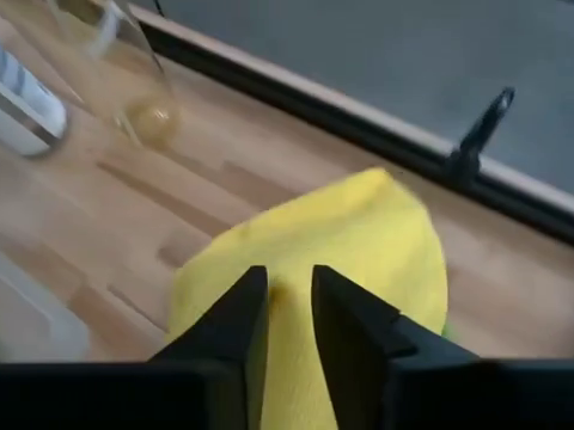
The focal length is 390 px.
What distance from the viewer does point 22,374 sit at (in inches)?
1.29

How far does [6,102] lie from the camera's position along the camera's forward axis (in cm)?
31.3

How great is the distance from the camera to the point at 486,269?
329 millimetres

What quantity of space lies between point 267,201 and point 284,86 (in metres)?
0.117

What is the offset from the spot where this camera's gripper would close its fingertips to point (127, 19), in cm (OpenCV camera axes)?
(-11.3, -15.6, 15.3)

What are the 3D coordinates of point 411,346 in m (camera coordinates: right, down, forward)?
(0.020, 0.022, 0.065)

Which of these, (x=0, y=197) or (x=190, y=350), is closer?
(x=190, y=350)

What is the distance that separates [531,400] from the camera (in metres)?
0.037

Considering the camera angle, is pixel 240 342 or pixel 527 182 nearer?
pixel 240 342

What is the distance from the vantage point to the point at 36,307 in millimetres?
331

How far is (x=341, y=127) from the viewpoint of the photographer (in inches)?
14.37

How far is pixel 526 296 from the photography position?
1.051 feet

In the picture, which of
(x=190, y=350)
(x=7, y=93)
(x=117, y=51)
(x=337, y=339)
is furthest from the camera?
(x=7, y=93)

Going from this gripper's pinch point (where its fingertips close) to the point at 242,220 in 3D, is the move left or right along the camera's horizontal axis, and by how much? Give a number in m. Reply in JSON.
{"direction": "left", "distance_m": 0.043}

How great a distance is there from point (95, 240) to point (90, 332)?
0.084 m

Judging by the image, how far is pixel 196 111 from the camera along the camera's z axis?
0.391 meters

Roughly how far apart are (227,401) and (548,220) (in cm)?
35.5

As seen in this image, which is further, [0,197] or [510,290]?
[0,197]

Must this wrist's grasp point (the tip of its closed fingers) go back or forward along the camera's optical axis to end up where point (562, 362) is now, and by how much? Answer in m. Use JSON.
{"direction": "back", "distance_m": 0.072}

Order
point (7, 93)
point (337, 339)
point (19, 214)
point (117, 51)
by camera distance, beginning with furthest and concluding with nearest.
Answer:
point (19, 214) > point (7, 93) > point (117, 51) > point (337, 339)

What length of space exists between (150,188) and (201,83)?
0.125m

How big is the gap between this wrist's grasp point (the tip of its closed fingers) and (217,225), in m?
0.251

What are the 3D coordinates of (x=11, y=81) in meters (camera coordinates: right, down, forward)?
(-0.234, -0.113, 0.311)

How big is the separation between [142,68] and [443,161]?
26.1cm

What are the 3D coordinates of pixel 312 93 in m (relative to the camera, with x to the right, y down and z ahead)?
(0.024, -0.117, 0.379)

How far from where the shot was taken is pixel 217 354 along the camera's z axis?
0.060 meters

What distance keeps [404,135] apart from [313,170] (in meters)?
0.086
